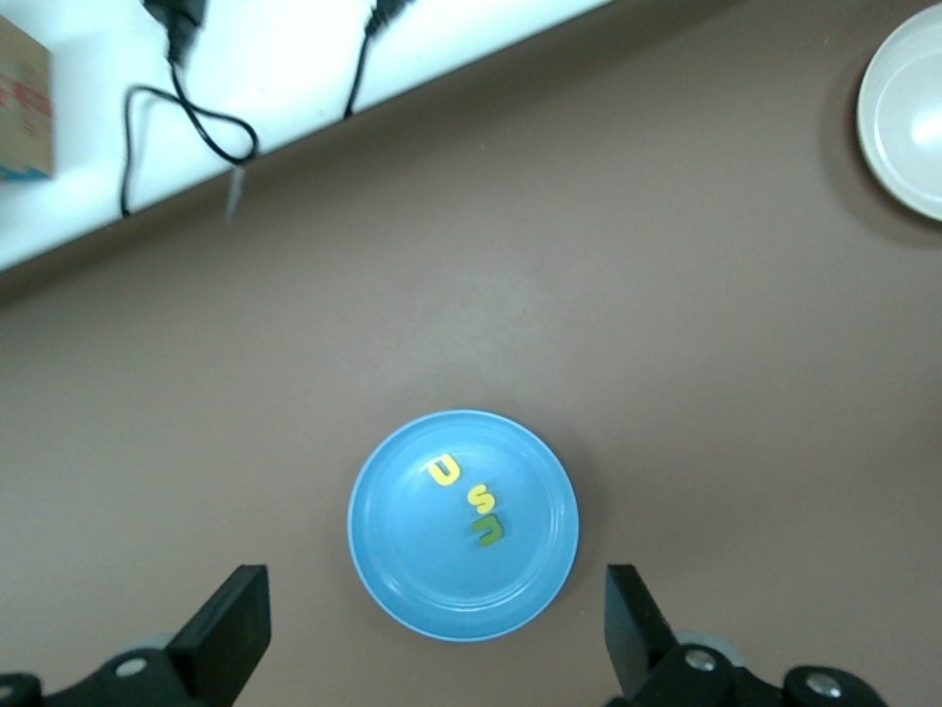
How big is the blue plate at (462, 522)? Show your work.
Real size ≈ 19.8 cm
Opposite edges: (462, 411), (462, 641)
Size in pixels = 641 − 411 = 230 px
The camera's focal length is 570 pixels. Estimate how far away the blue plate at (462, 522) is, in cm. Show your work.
Distance = focal length × real size / size in pixels = 570 × 19.8 / 230 = 49.1 cm
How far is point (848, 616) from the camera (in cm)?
49.5
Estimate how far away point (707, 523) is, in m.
0.503
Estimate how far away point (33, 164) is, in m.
0.516
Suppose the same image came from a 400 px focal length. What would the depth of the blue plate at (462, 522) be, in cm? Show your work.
Distance = focal length × real size / size in pixels = 400 × 19.8 / 230 = 34.4 cm
